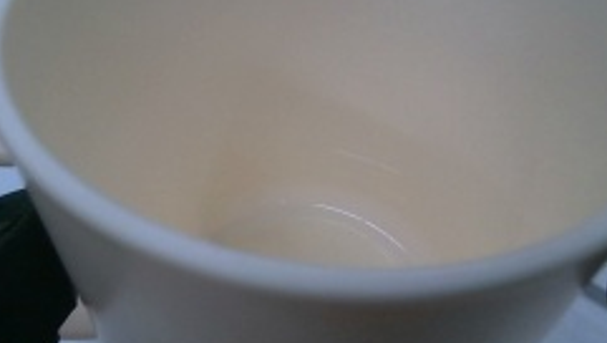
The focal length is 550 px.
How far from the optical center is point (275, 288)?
41 millimetres

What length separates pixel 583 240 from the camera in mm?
46

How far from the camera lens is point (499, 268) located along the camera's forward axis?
0.04 m

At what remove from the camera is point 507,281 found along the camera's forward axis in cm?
4.4

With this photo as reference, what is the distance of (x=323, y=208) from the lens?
13.6 cm

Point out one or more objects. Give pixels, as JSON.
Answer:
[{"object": "mug", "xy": [326, 195]}]

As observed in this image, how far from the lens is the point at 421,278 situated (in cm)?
4.1

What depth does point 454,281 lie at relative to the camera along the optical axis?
4.2cm

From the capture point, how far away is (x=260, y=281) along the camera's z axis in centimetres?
4.1
